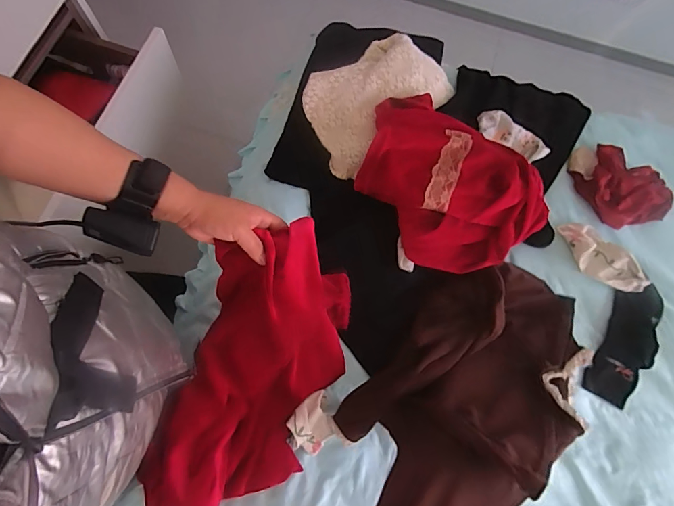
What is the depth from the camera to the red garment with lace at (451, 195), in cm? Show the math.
Opposite edges: (374, 115), (547, 223)
Physical size across the view ≈ 34.5 cm
Size in pixels = √((547 − 374)² + (223 − 115)²) = 204 px
Focal length ≈ 400 px
Depth = focal length × physical size / size in pixels = 400 × 34.5 / 204 = 67.6 cm
